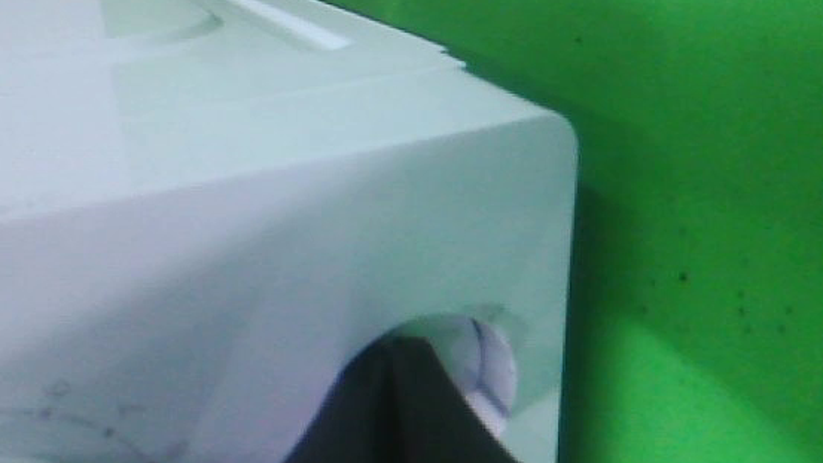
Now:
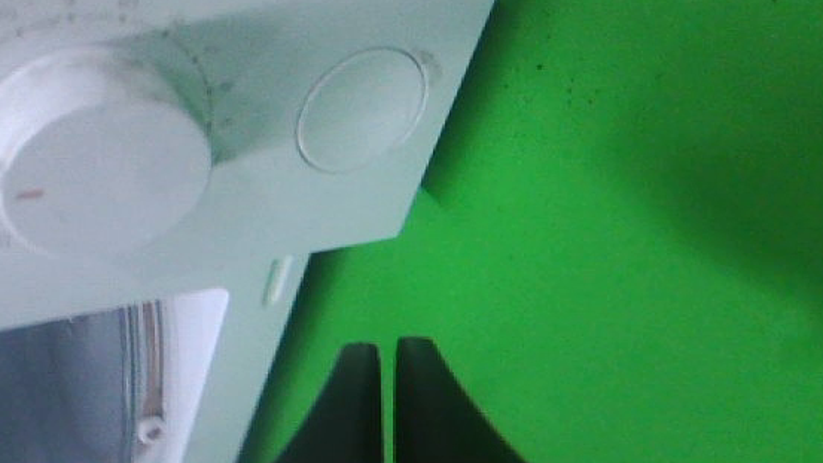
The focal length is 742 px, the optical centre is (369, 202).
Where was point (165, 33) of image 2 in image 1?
[45, 412]
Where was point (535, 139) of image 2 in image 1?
[711, 387]
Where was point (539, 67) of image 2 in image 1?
[683, 278]
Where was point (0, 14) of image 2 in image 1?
out of view
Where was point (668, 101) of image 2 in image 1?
out of view
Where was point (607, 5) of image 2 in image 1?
[758, 173]
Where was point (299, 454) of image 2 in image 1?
on the gripper
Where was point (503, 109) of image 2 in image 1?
[650, 343]
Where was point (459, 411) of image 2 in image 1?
on the gripper
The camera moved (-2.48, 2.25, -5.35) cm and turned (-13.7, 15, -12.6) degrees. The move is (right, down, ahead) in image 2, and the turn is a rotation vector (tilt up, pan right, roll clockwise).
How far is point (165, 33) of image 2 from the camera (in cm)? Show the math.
Same point in image 1: (45, 412)
Lens distortion: small
Corrected for the turn = (45, 412) rotated by (13.7, -15, 12.6) degrees = (-233, 141)
Shift in x = -233 - 165 = -398 px
Pixels from centre = -233 - 369 = -602 px
Depth = (focal length * move right - pixels from centre * move ahead) / shift = (742 * (-2.48) - (-602) * (-5.35)) / (-398) = (-1840.16 - 3220.7) / (-398) = -5060.86 / (-398) = 12.7 cm
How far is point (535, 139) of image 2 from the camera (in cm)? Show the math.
Same point in image 1: (711, 387)
Lens distortion: small
Corrected for the turn = (711, 387) rotated by (13.7, -15, 12.6) degrees = (465, 242)
Shift in y = 242 - 139 = 103 px
Pixels from centre = 242 - 202 = 40 px
Depth = (focal length * move down - pixels from centre * move ahead) / shift = (742 * 2.25 - 40 * (-5.35)) / 103 = (1669.5 - (-214)) / 103 = 1883.5 / 103 = 18.3 cm
